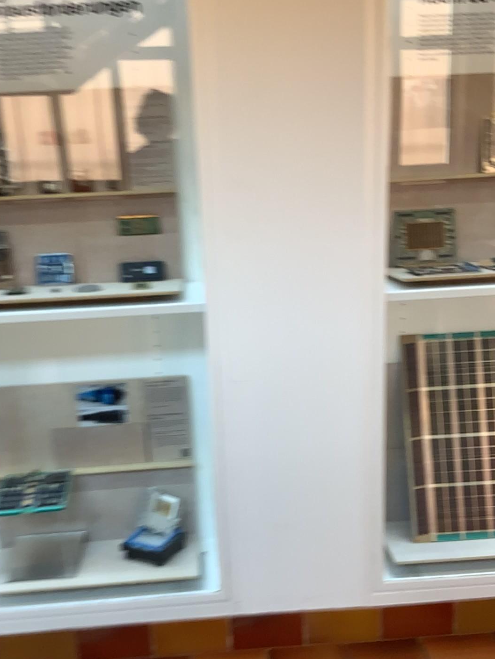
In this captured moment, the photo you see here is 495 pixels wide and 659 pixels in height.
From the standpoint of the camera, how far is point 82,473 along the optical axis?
8.58 ft

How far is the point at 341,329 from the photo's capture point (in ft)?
7.26

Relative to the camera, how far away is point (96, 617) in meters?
2.36

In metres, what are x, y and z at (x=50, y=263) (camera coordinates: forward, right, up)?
(2.42, -0.63, 0.21)

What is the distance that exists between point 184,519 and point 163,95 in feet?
4.79

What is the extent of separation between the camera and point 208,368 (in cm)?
223

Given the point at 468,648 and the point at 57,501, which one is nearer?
the point at 468,648

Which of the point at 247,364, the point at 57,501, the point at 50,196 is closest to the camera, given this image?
the point at 247,364

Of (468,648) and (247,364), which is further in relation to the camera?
(468,648)

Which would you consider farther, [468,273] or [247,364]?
[468,273]

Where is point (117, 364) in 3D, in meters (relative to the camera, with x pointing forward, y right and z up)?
(2.56, -0.44, -0.12)

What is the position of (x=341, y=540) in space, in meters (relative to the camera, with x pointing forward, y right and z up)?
(2.37, 0.30, -0.67)

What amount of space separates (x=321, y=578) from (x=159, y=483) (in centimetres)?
66

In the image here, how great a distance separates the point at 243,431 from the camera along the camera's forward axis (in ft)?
7.45

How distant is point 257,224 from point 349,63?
488 mm

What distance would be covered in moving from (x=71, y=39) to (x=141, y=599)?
1765 mm

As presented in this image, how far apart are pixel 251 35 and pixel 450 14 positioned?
78 centimetres

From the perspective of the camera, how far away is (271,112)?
6.74 feet

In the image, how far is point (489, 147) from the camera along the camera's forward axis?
248 centimetres

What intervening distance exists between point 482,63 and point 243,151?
0.92 metres

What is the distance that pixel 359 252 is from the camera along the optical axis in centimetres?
218

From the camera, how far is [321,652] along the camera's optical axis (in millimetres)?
2385

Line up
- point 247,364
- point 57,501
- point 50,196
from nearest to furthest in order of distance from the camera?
point 247,364, point 50,196, point 57,501
